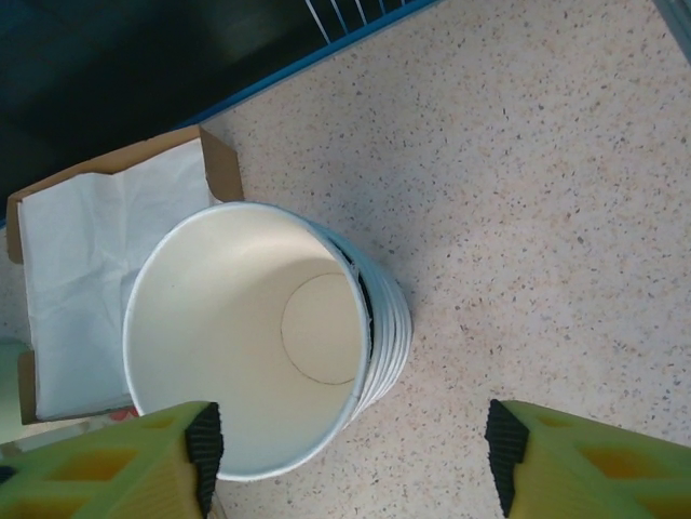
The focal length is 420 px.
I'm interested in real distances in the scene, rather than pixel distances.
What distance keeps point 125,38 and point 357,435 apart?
353 millimetres

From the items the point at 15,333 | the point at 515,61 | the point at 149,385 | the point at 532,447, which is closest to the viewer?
the point at 532,447

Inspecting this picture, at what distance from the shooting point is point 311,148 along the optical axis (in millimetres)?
369

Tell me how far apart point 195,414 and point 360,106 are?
0.326 metres

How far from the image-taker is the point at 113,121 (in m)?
0.398

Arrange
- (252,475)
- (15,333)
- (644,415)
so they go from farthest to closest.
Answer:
(15,333), (644,415), (252,475)

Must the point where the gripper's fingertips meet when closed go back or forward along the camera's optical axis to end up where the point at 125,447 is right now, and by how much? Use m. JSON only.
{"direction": "back", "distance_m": 0.022}

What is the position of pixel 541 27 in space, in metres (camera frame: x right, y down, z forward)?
(0.152, -0.184, 0.326)

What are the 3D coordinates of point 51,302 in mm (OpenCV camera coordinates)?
(-264, 34, 373)

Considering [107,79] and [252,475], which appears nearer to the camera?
[252,475]

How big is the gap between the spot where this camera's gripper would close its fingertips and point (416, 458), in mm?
251

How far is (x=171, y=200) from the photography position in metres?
0.349

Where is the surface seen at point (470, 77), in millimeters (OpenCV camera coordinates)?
(99, -150, 337)

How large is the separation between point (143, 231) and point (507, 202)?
294 millimetres

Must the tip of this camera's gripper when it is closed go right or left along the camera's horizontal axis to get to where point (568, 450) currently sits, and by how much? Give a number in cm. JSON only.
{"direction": "right", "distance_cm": 3.4}

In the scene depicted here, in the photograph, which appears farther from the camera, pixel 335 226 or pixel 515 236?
pixel 335 226

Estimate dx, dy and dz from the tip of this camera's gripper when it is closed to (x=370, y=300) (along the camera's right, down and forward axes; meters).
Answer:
(0.006, -0.023, 0.047)

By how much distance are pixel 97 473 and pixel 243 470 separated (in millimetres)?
68

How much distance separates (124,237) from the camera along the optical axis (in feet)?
1.171

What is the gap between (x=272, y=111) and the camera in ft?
1.260

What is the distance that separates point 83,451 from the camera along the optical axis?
7.0 centimetres

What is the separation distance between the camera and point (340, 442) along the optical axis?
33.0 centimetres

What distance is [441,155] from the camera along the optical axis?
336 millimetres

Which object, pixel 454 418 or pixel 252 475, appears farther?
pixel 454 418

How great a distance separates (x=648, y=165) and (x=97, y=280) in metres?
0.439

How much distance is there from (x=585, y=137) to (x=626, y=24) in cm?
9.0

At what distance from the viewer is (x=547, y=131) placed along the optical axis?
1.035 feet
